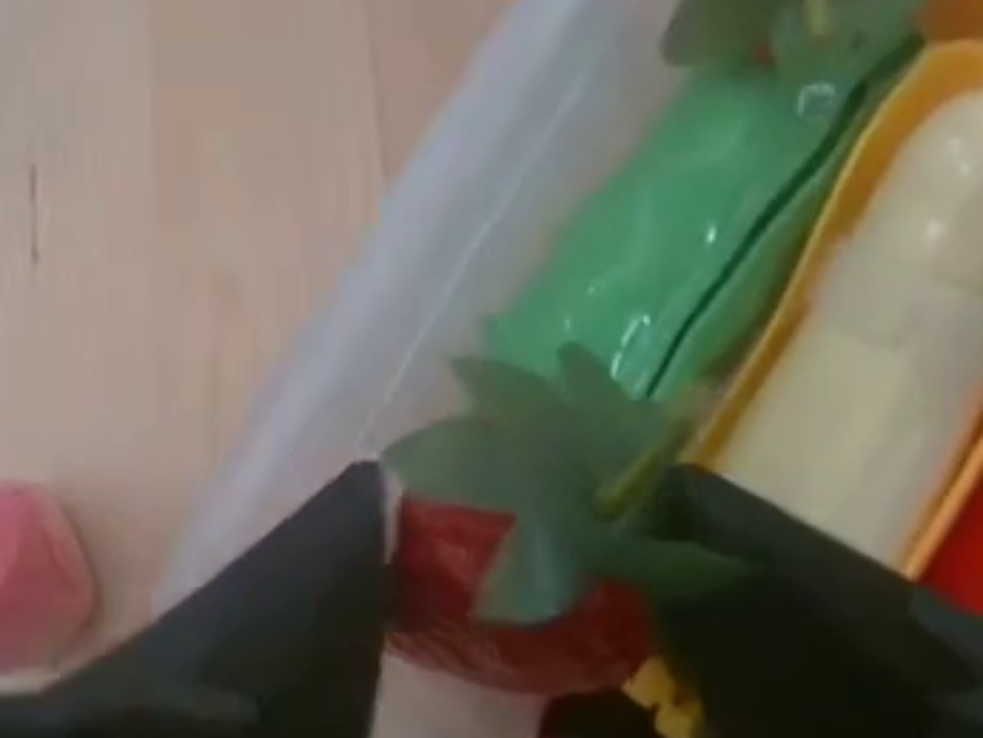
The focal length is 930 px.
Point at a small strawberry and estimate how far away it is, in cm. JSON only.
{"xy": [528, 568], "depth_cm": 9.1}
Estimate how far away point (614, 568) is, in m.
0.09
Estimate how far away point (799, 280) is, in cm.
13.0
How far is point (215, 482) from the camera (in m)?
0.17
